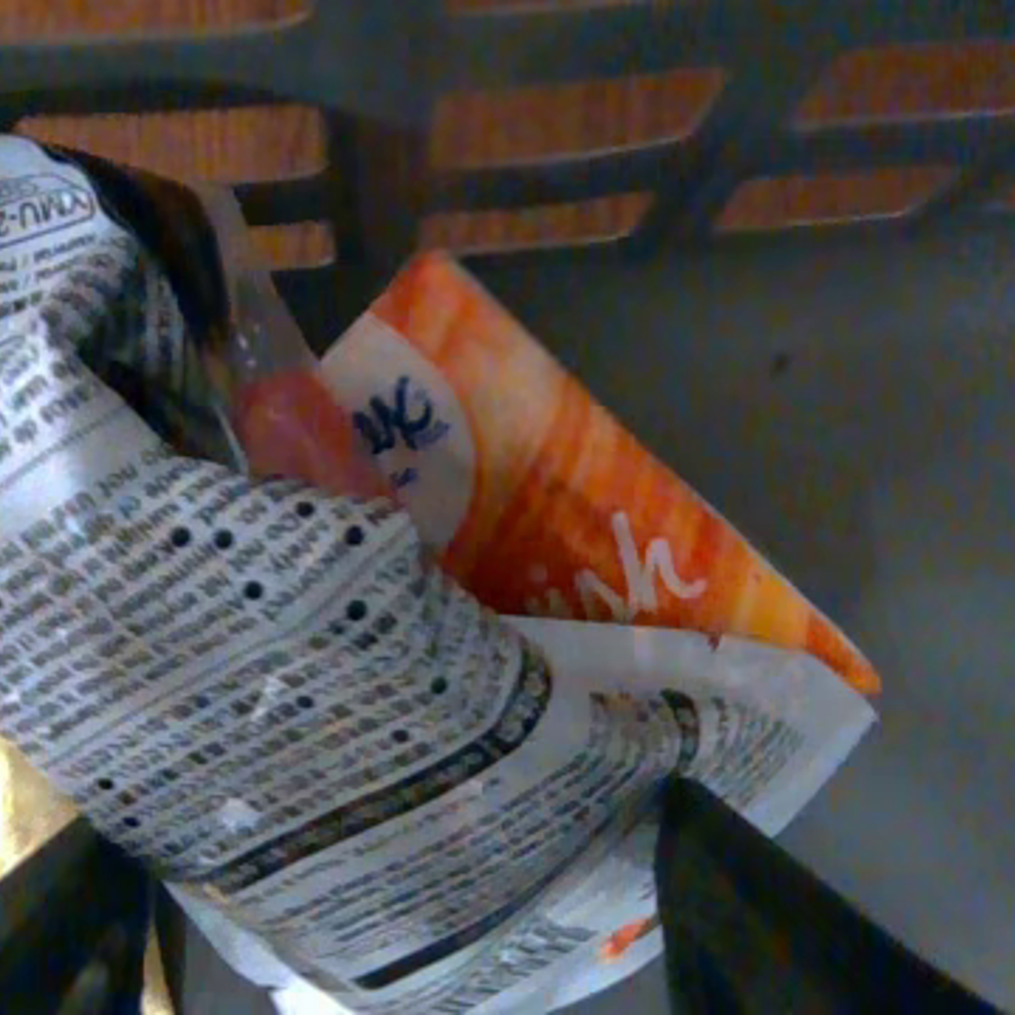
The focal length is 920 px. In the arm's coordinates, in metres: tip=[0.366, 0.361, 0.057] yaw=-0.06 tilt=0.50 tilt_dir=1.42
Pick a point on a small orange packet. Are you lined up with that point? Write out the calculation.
Small orange packet: pixel (568, 525)
Where the gripper would land: (401, 832)
Offset right in the picture ~ 0.018 m
Offset up in the picture ~ 0.032 m
Picture right, in the arm's axes = (cos(yaw), sin(yaw)) = (cos(-0.06), sin(-0.06)) = (0.998, -0.060)
Picture up, in the arm's axes = (-sin(yaw), cos(yaw)) = (0.060, 0.998)
Move = offset right * picture right + offset up * picture up = 0.018 * (0.998, -0.060) + 0.032 * (0.060, 0.998) = (0.020, 0.031) m
Target = tip + move = (0.366, 0.361) + (0.020, 0.031) = (0.386, 0.392) m
Distance to move = sqrt(0.020**2 + 0.031**2) = 0.037 m
Lined up (within 0.02 m)? 0.037 >= 0.02, so no
